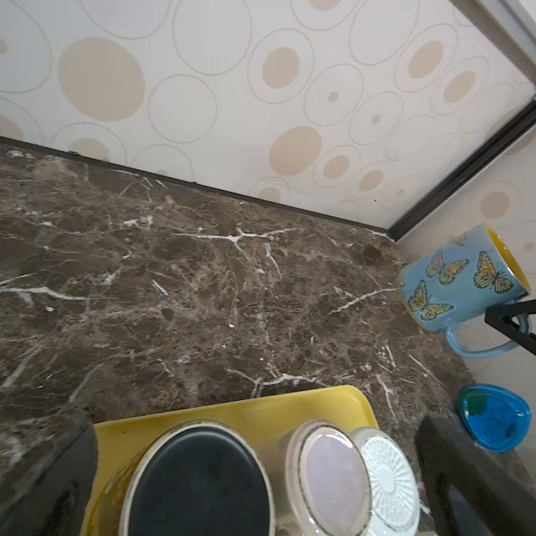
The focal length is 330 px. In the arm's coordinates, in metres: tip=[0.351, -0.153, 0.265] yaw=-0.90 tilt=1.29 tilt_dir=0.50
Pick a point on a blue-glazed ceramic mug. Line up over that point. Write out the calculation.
Blue-glazed ceramic mug: pixel (467, 278)
Going straight down, the gripper lands at: (132, 518)
Error right in the image ≈ 0.281 m
Error up in the image ≈ 0.196 m
Image right, in the arm's axes = (cos(yaw), sin(yaw)) = (cos(-0.90), sin(-0.90)) = (0.622, -0.783)
Image up, in the arm's axes = (-sin(yaw), cos(yaw)) = (0.783, 0.622)
Move = error right · image right + error up · image up = 0.281 · (0.622, -0.783) + 0.196 · (0.783, 0.622) = (0.328, -0.098) m
Target = tip + move = (0.351, -0.153) + (0.328, -0.098) = (0.679, -0.251) m
Distance to move = √(0.328² + (-0.098)²) = 0.342 m
Lined up to begin with (within 0.02 m)? 0.342 ≥ 0.02, so no
